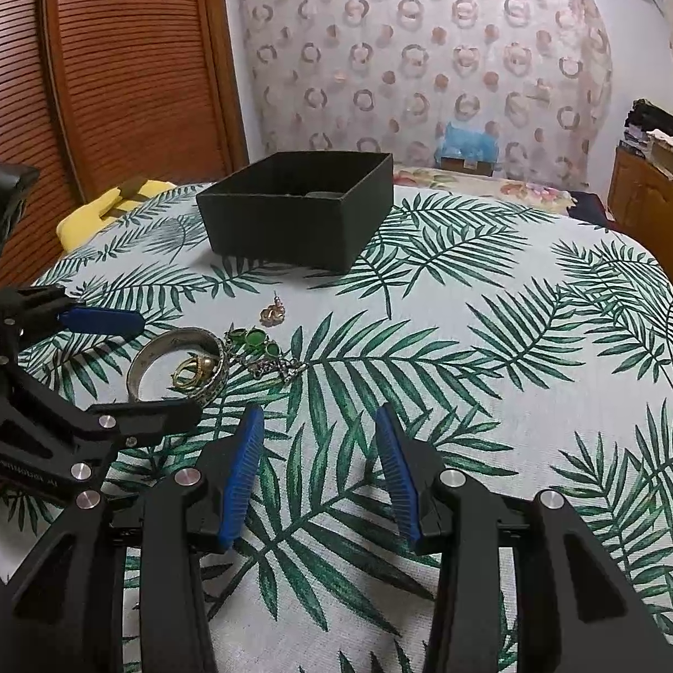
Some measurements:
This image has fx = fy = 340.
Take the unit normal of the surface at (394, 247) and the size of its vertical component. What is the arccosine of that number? Approximately 0 deg.
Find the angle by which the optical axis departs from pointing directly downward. Approximately 46 deg.
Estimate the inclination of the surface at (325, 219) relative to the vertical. Approximately 1 deg.
